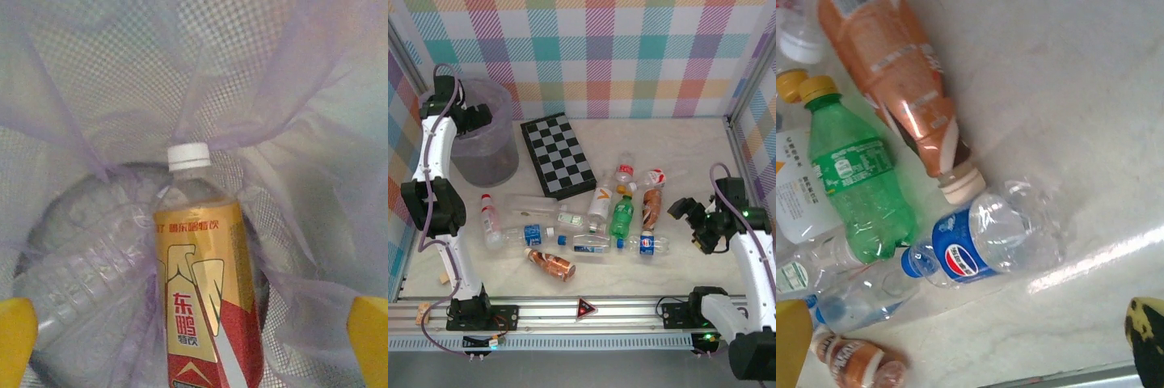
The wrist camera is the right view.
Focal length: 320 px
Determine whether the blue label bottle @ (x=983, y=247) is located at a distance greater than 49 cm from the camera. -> No
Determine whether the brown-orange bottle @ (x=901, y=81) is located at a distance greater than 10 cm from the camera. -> Yes
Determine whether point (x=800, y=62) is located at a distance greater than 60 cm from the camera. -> No
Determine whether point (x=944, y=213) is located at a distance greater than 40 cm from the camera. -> No
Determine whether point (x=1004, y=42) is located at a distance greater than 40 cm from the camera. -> No
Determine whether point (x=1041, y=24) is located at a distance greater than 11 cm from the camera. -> Yes
